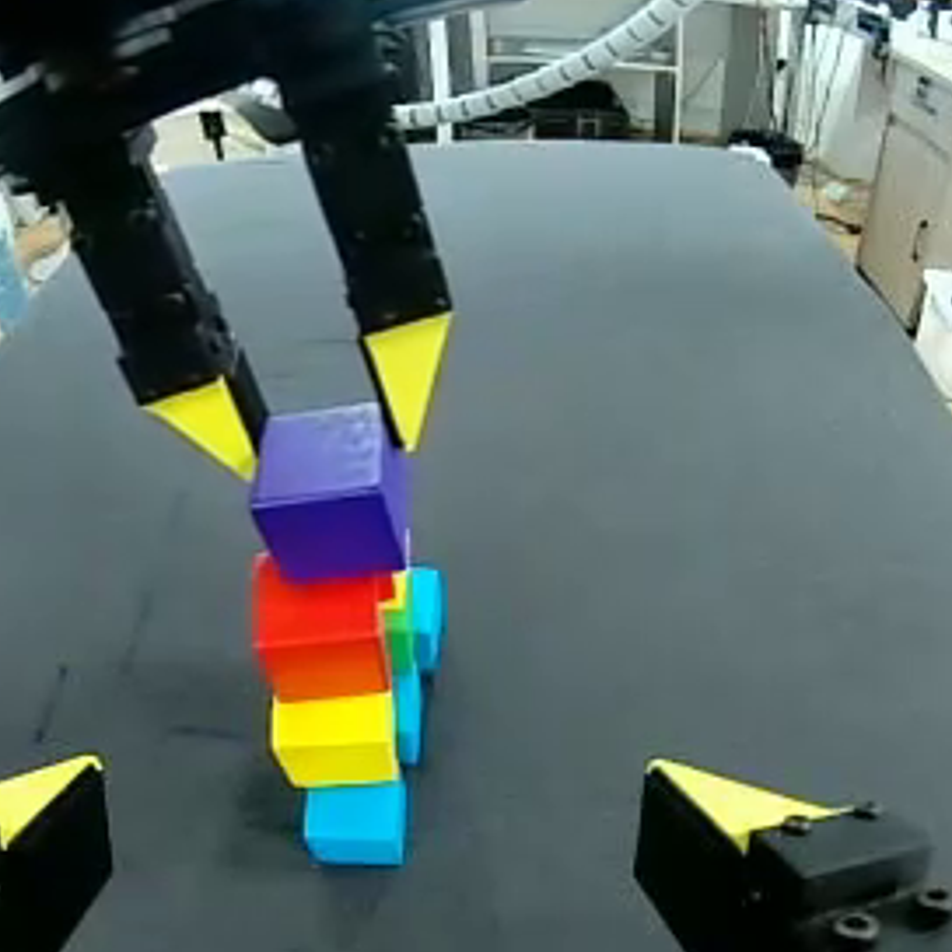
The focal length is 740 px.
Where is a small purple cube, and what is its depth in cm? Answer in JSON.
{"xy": [330, 491], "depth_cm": 16.1}
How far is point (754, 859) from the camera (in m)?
0.070
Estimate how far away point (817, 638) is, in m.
0.279
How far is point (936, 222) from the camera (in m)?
1.394
